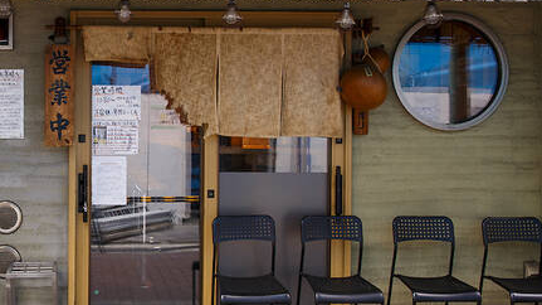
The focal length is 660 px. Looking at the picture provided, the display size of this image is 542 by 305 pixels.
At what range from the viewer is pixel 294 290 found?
19.9 feet

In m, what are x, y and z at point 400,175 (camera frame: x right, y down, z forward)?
(1.16, 0.20, 6.10)

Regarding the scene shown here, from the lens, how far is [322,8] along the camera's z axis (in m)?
5.84

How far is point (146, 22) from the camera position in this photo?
5661 millimetres

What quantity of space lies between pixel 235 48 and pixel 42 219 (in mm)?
2268

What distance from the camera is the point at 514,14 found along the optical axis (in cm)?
614

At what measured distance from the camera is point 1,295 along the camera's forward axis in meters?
5.70

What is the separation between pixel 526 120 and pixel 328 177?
6.14ft

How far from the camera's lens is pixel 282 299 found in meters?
5.17

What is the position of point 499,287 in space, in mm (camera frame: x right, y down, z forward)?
(2049, 1209, 6272)

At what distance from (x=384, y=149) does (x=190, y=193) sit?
178cm

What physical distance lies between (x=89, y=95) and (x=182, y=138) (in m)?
0.90

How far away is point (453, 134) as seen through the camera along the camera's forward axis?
20.2 ft

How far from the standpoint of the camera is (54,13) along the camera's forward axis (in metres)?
5.58

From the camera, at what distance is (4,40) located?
5.53m

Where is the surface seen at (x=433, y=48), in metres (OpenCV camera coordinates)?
(1.46, -0.94, 6.08)

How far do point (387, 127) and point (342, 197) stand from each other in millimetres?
744

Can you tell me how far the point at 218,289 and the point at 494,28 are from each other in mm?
3387
